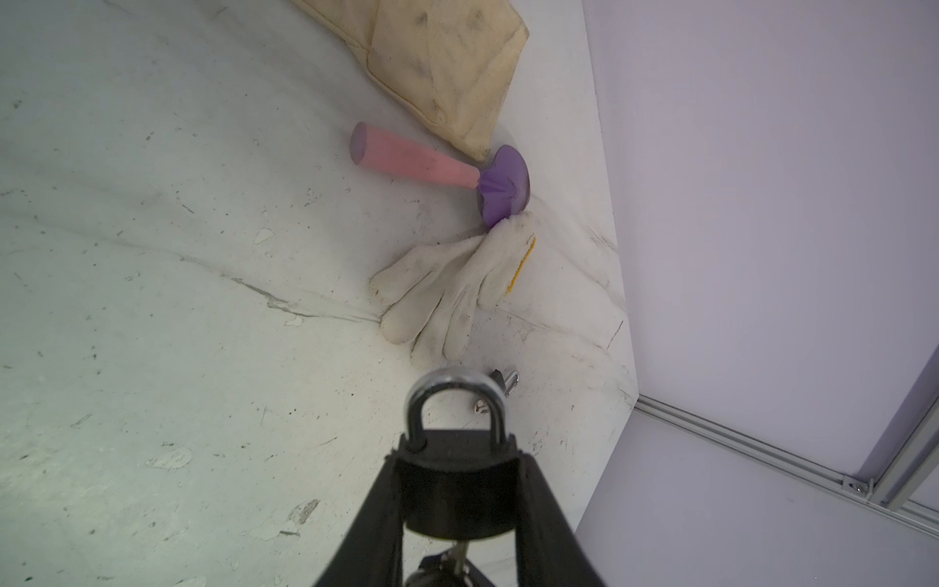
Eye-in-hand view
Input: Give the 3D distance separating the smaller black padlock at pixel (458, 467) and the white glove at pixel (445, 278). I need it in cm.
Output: 21.3 cm
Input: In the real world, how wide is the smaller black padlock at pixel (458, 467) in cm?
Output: 3.1 cm
